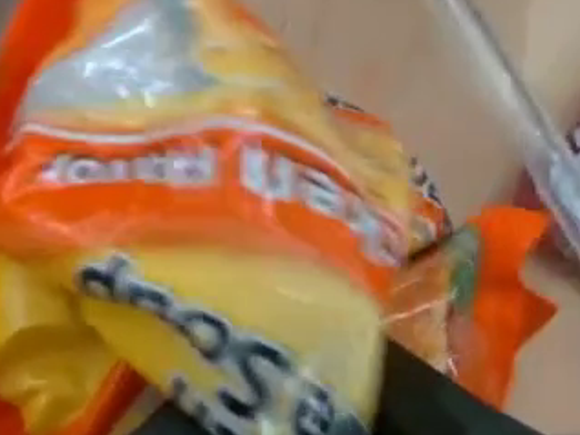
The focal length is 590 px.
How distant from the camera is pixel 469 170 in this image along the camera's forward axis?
24.8 cm

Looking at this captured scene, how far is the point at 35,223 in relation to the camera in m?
0.072

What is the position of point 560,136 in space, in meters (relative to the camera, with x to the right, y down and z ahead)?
(0.111, -0.033, 0.258)

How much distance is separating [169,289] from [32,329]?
0.075 ft

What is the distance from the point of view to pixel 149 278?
6.8cm

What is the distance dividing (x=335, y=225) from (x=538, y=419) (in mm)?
185

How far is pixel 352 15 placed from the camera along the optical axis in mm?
259

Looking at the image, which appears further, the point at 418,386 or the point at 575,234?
the point at 575,234

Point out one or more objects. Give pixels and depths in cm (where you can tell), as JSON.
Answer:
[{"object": "clear tub", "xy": [527, 117]}, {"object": "orange Maruchan packet", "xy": [196, 227], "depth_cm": 7.2}]

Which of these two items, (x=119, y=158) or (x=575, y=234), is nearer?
(x=119, y=158)

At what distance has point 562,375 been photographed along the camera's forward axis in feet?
0.760

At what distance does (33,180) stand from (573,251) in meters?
0.219

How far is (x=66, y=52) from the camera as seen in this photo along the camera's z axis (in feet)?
0.282

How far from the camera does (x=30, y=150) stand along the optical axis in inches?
3.02

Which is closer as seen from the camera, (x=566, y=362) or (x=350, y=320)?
(x=350, y=320)

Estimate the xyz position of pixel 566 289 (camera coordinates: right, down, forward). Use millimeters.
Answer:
(107, 29, 242)

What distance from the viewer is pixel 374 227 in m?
0.083
